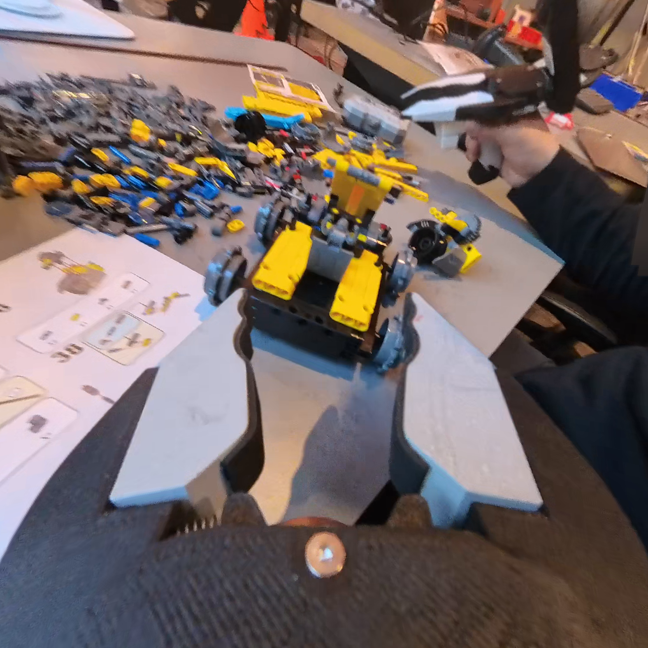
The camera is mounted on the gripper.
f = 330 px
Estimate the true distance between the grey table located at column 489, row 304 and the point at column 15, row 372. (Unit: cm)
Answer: 34.3 centimeters
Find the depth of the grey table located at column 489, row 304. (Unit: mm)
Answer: 316 millimeters
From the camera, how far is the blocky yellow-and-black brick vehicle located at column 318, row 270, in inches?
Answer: 7.9 inches
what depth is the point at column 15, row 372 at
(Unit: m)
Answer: 0.152 meters
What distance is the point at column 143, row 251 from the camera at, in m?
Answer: 0.229 meters
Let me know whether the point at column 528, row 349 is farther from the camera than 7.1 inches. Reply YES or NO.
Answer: YES
